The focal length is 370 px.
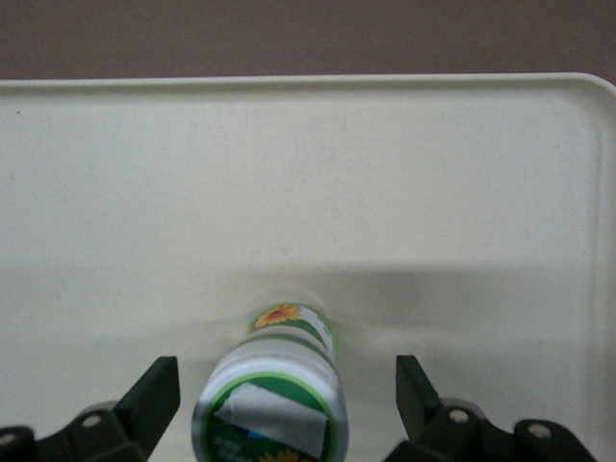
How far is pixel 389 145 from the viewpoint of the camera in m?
0.202

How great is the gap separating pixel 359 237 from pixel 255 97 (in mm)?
95

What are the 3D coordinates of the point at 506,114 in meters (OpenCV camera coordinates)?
(0.106, -0.064, 0.200)

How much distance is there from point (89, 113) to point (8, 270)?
102 millimetres

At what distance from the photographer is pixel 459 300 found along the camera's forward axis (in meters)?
0.206

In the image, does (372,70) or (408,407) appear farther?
(372,70)

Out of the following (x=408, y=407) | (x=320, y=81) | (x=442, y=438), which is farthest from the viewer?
(x=320, y=81)

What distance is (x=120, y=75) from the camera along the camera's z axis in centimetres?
20.4

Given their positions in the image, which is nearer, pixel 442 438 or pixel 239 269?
pixel 442 438

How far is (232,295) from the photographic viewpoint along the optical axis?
8.21 inches

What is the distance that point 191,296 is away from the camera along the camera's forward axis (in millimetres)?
209

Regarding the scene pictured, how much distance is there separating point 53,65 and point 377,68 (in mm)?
180

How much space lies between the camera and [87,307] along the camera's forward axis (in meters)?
0.211

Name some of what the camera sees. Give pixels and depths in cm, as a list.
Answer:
- tray (462,192): 20.3 cm

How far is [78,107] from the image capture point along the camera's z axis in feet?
0.671

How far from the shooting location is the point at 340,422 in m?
0.123

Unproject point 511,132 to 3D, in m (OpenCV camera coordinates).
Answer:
(0.108, -0.054, 0.201)

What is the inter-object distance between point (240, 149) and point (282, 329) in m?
0.102
